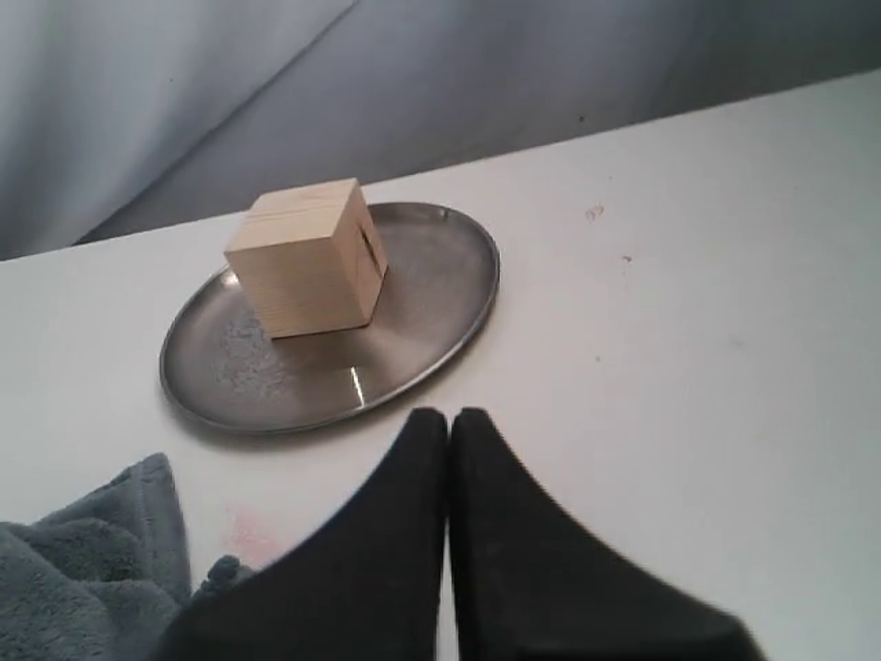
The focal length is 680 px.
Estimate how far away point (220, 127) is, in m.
0.911
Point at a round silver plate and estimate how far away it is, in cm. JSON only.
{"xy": [428, 276], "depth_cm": 51.7}
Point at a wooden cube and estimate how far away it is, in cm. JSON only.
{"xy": [306, 256], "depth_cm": 45.2}
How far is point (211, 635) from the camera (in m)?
0.051
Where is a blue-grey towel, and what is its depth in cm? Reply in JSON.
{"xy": [83, 570], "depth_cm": 31.3}
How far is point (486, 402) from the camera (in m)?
0.405
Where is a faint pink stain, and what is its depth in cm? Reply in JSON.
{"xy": [251, 529], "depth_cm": 37.5}
